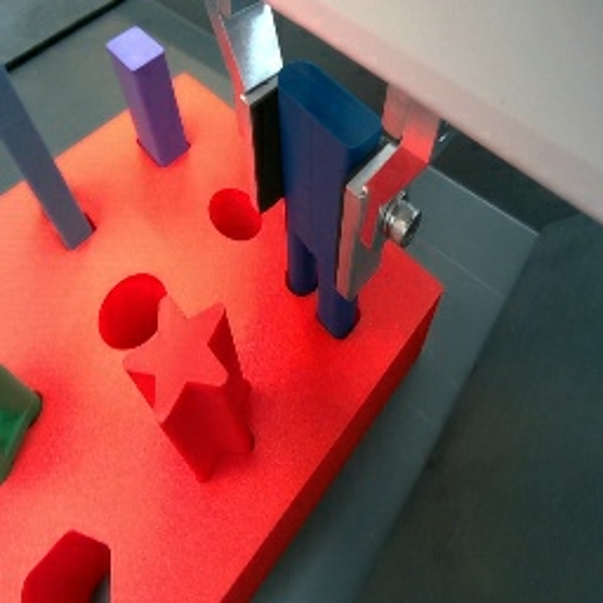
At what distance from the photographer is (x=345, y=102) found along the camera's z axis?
11.5 cm

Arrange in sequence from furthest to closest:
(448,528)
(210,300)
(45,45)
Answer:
(45,45) > (210,300) > (448,528)

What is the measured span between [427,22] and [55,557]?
185mm

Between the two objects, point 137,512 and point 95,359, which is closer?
point 137,512

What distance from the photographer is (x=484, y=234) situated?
270 millimetres

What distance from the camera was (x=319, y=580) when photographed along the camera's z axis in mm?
179

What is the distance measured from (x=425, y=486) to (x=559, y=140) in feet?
0.515

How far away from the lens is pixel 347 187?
0.372ft

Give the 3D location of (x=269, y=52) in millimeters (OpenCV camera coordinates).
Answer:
(-9, -65, 127)

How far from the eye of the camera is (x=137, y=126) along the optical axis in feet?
0.757

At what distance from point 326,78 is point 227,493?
124 millimetres

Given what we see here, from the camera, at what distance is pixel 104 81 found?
37.5cm

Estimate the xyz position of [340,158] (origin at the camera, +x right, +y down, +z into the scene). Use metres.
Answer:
(0.014, -0.032, 0.112)

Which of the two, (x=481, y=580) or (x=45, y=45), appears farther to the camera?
(x=45, y=45)

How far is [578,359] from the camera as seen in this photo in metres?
0.171

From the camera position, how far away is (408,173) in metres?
0.101

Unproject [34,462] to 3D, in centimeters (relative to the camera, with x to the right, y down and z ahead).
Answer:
(-11.2, 5.2, 15.7)

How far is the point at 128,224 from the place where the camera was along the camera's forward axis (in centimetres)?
21.6

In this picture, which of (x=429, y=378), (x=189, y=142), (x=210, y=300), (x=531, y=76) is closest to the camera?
(x=531, y=76)

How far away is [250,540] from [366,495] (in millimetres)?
77

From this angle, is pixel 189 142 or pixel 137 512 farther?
pixel 189 142

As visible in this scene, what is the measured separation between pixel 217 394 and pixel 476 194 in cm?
25.4

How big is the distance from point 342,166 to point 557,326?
15.3cm
